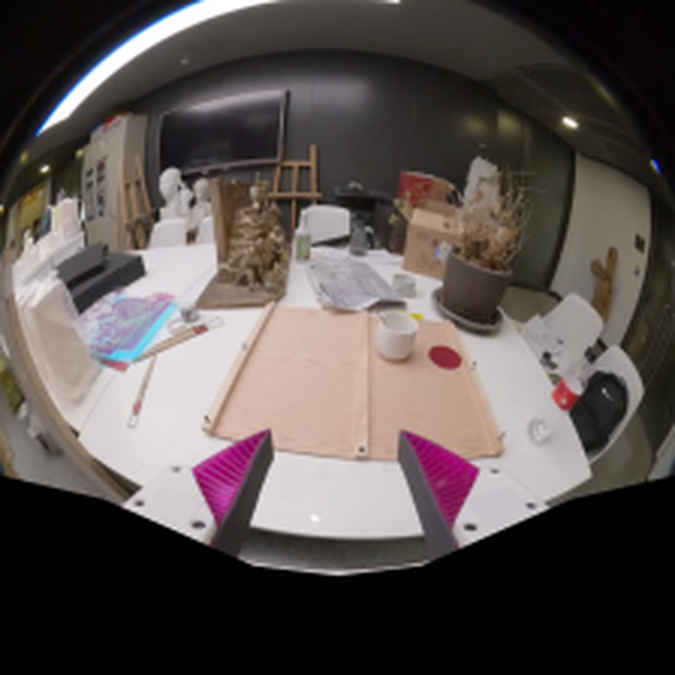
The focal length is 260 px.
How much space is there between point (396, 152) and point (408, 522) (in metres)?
2.83

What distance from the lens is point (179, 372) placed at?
52.3 centimetres

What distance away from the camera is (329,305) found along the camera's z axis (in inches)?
29.84

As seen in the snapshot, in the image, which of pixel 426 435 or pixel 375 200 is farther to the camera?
pixel 375 200

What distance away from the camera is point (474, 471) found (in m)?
0.09

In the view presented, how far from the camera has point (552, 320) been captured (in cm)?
124.8

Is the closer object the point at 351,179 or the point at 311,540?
the point at 311,540

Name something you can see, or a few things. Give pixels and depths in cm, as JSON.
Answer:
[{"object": "small white cup", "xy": [396, 335], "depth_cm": 55.7}, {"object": "tan mat", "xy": [302, 378], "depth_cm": 54.5}, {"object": "white table", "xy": [167, 423], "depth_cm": 40.9}]

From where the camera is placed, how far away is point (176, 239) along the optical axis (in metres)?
1.74

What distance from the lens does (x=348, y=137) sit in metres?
2.03

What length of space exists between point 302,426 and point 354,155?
2588 millimetres

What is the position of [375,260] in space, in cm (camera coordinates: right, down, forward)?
(16.5, -34.6, 116.8)

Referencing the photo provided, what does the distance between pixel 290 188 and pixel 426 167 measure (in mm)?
1422

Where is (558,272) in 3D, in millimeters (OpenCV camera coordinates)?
(3566, -1028, 3009)

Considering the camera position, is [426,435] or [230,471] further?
[426,435]

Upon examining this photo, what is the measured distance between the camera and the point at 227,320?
701 millimetres

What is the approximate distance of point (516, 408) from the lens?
503 millimetres

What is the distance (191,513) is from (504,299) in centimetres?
351.6
